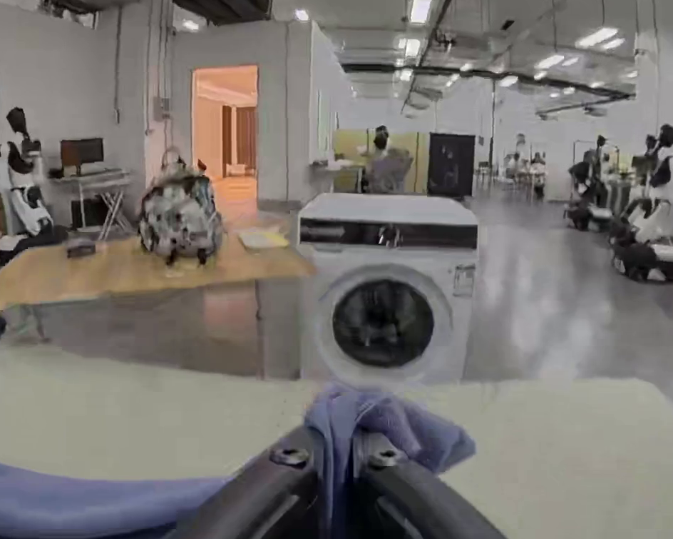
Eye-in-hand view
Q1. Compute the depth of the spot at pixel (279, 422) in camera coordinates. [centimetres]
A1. It's roughly 72.0 centimetres from the lens.

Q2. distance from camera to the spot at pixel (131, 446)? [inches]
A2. Approximately 24.2 inches.

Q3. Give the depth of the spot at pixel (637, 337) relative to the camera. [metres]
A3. I'd estimate 2.287 metres.

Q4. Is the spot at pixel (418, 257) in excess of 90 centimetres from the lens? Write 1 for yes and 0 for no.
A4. 1

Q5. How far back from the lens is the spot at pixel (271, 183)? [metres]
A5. I'd estimate 6.176 metres.

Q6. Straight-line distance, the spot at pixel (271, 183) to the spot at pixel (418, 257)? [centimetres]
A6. About 524.1 centimetres apart.

